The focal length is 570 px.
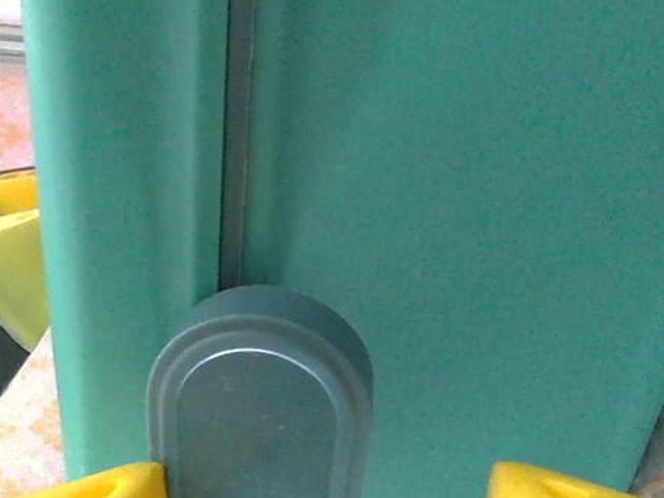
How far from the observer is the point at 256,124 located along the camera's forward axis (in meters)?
0.085

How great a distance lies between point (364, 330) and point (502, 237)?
32 mm

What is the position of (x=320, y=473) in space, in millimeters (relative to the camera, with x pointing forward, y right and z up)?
(83, -2, -33)

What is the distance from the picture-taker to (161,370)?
0.080 m

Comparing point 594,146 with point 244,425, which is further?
point 594,146

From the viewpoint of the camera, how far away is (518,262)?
11.3 centimetres

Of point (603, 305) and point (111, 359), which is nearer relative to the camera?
point (111, 359)

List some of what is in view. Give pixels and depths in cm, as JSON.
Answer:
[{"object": "grey oval latch", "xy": [263, 427], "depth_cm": 8.1}]

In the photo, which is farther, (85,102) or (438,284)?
(438,284)

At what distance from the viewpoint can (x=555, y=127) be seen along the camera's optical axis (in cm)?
10.5

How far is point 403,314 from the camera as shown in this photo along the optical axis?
108 mm

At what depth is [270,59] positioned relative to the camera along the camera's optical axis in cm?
8.2

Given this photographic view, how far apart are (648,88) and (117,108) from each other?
9.6 cm

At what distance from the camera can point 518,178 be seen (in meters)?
0.106

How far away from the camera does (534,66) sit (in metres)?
0.098

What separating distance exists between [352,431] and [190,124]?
0.160ft

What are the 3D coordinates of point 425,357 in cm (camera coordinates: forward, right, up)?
(11.4, 1.9, -2.2)
